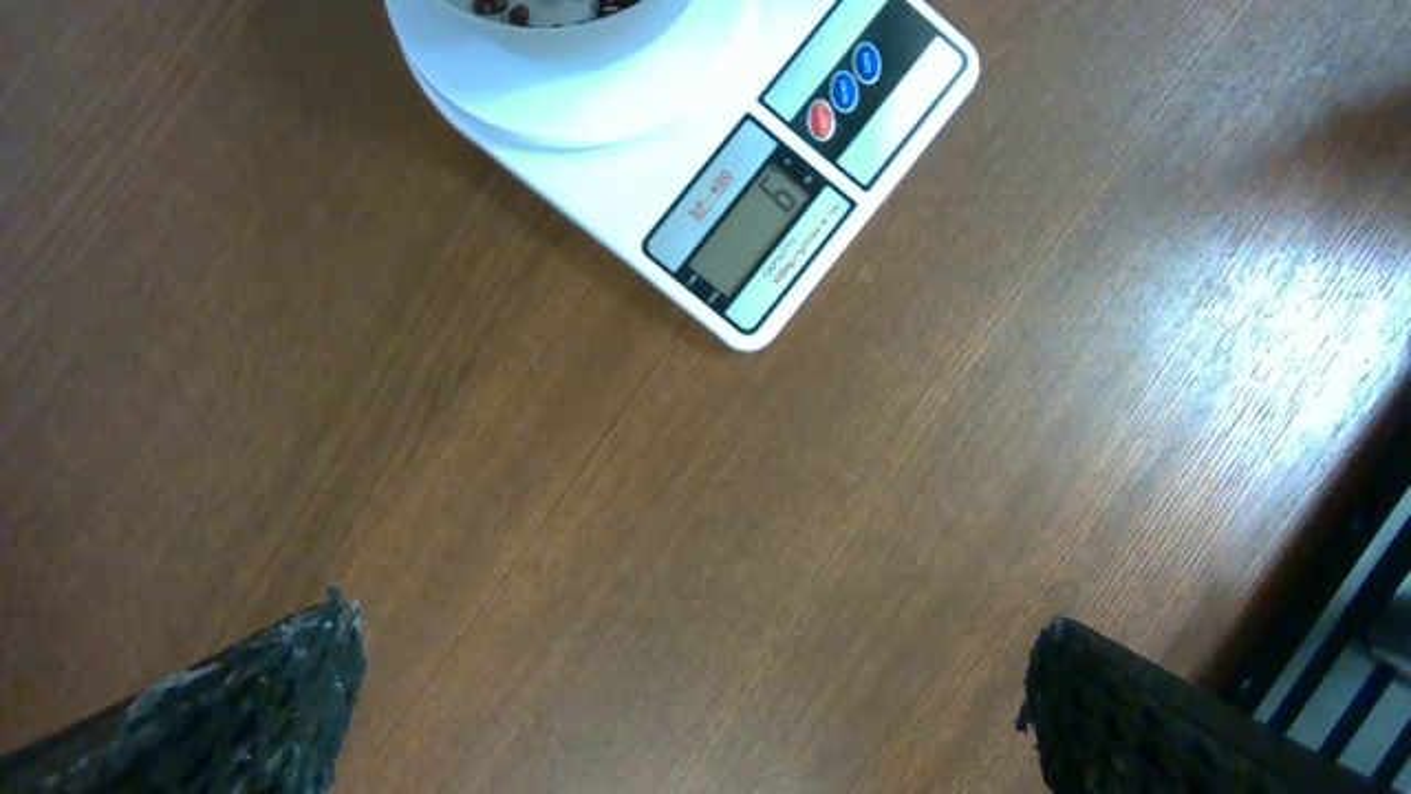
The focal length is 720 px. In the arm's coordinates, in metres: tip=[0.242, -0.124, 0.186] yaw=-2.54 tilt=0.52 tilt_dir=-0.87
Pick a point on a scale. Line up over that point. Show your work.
Scale: pixel (717, 135)
Where the gripper would land: (731, 512)
Offset right in the image: about -0.006 m
Offset up in the image: about 0.146 m
Image right, in the arm's axes = (cos(yaw), sin(yaw)) = (cos(-2.54), sin(-2.54)) = (-0.824, -0.566)
Image up, in the arm's axes = (-sin(yaw), cos(yaw)) = (0.566, -0.824)
Move = offset right * image right + offset up * image up = -0.006 * (-0.824, -0.566) + 0.146 * (0.566, -0.824) = (0.088, -0.117) m
New position = tip + move = (0.242, -0.124) + (0.088, -0.117) = (0.330, -0.241) m
Distance to move = sqrt(0.088^2 + (-0.117)^2) = 0.146 m
Lined up before moving (within 0.02 m)? 0.146 >= 0.02, so no
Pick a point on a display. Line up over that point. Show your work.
Display: pixel (772, 201)
Where the gripper would land: (731, 512)
Offset right in the image: about 0.016 m
Offset up in the image: about 0.122 m
Image right, in the arm's axes = (cos(yaw), sin(yaw)) = (cos(-2.54), sin(-2.54)) = (-0.824, -0.566)
Image up, in the arm's axes = (-sin(yaw), cos(yaw)) = (0.566, -0.824)
Move = offset right * image right + offset up * image up = 0.016 * (-0.824, -0.566) + 0.122 * (0.566, -0.824) = (0.056, -0.110) m
New position = tip + move = (0.242, -0.124) + (0.056, -0.110) = (0.298, -0.234) m
Distance to move = sqrt(0.056^2 + (-0.110)^2) = 0.123 m
Lined up before moving (within 0.02 m)? 0.123 >= 0.02, so no
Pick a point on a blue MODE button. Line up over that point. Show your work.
Blue MODE button: pixel (865, 56)
Where the gripper would land: (731, 512)
Offset right in the image: about 0.052 m
Offset up in the image: about 0.179 m
Image right, in the arm's axes = (cos(yaw), sin(yaw)) = (cos(-2.54), sin(-2.54)) = (-0.824, -0.566)
Image up, in the arm's axes = (-sin(yaw), cos(yaw)) = (0.566, -0.824)
Move = offset right * image right + offset up * image up = 0.052 * (-0.824, -0.566) + 0.179 * (0.566, -0.824) = (0.058, -0.177) m
New position = tip + move = (0.242, -0.124) + (0.058, -0.177) = (0.300, -0.301) m
Distance to move = sqrt(0.058^2 + (-0.177)^2) = 0.186 m
Lined up before moving (within 0.02 m)? 0.186 >= 0.02, so no
